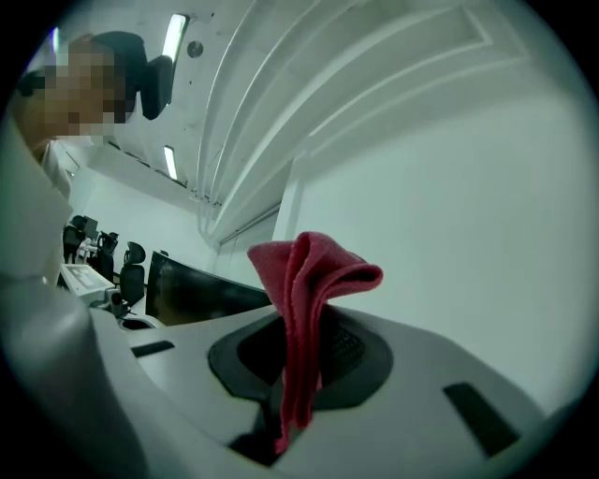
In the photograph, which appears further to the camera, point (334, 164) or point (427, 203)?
point (334, 164)

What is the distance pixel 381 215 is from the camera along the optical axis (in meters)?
0.243

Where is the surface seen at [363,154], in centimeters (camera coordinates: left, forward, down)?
(-15.8, 31.6, -20.9)

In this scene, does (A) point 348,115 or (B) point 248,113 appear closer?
(A) point 348,115

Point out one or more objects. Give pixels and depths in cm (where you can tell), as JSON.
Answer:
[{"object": "cloth", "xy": [308, 308], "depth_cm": 8.4}, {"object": "dark screen", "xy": [196, 293]}]

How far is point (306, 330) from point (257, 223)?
141.8cm

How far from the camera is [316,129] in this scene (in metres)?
0.581

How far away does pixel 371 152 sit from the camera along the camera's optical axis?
0.299 m

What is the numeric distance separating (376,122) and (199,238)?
4846mm

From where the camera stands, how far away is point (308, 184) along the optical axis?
48.2 cm

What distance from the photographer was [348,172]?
343mm

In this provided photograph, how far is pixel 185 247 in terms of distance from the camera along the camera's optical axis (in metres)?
3.431

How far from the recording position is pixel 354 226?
0.285m

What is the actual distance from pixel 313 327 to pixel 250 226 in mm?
1631

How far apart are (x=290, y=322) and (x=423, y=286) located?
0.194m

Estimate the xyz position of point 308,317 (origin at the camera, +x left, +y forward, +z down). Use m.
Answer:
(-0.004, 0.083, 0.052)

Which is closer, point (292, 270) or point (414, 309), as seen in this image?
point (292, 270)

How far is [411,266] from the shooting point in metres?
0.180
